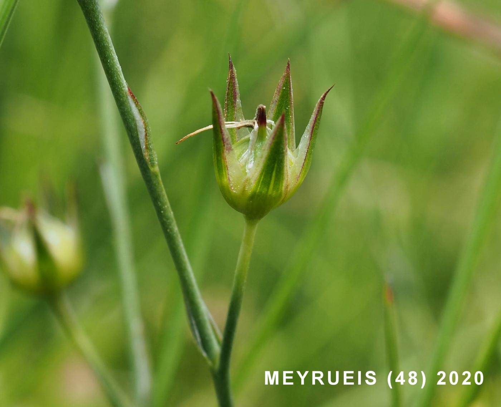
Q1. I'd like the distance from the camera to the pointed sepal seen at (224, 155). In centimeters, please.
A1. Somewhere near 3.8 centimeters.

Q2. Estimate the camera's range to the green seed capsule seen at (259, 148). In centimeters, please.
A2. Depth: 3.9 centimeters.

